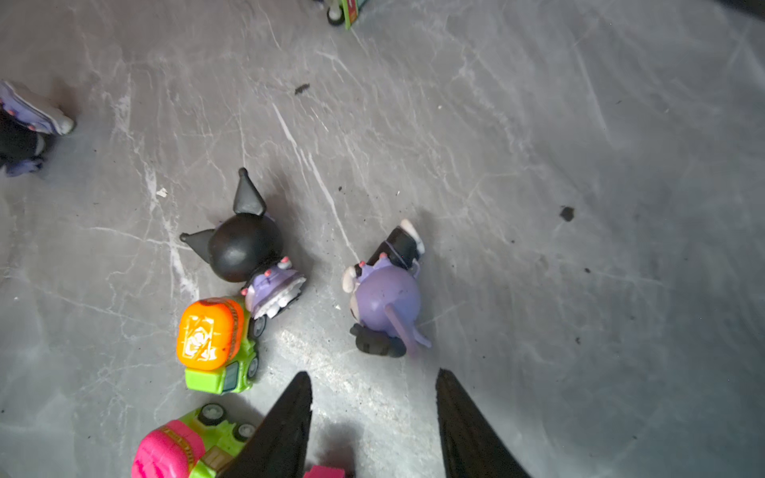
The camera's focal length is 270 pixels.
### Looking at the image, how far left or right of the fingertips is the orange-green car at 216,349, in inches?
left: 2.8

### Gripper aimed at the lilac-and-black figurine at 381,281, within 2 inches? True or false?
True

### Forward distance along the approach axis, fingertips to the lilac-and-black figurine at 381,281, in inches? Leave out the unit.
1.4

